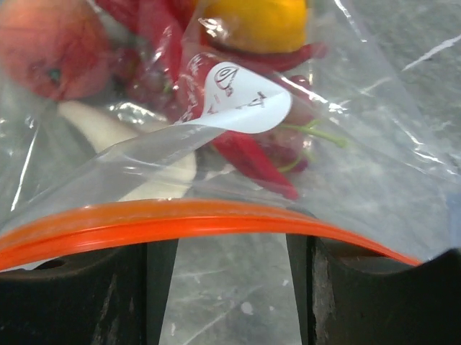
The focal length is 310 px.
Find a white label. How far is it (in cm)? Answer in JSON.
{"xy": [248, 102], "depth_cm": 16.7}
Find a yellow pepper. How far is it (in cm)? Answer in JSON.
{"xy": [260, 25], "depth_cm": 18.1}
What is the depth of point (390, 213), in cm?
21.7
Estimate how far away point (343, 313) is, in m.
0.065
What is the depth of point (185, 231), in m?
0.092
